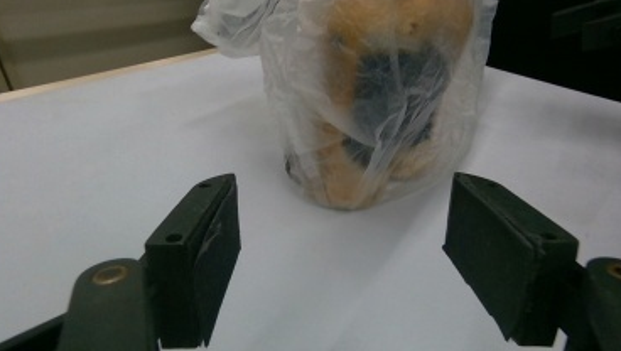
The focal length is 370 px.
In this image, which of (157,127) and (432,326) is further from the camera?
(157,127)

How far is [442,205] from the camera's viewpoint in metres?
0.27

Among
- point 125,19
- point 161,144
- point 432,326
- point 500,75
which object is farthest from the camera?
point 125,19

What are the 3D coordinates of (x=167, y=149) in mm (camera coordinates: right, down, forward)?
(-120, -22, 305)

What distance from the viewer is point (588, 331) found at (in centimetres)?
6.1

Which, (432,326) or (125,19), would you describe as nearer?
(432,326)

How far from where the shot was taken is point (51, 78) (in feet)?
4.56

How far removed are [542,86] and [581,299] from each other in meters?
0.53

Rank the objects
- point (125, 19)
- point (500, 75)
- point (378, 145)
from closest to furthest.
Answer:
point (378, 145)
point (500, 75)
point (125, 19)

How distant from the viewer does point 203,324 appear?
73 millimetres

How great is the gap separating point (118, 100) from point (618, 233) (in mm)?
442

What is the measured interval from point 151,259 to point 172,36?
1.94m

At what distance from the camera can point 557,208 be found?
278mm

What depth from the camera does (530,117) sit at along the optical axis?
41.0 centimetres

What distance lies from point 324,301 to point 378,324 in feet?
0.10

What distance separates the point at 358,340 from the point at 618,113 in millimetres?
458

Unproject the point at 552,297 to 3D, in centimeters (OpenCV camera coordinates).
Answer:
(4.6, 2.3, 6.9)

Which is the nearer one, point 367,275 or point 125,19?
point 367,275

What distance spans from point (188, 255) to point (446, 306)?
17.4cm

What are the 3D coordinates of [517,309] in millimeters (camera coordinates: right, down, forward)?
(40, 26, 71)

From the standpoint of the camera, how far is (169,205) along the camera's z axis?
0.825ft

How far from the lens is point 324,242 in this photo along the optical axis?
0.764 feet

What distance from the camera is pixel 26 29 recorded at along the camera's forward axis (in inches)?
49.75
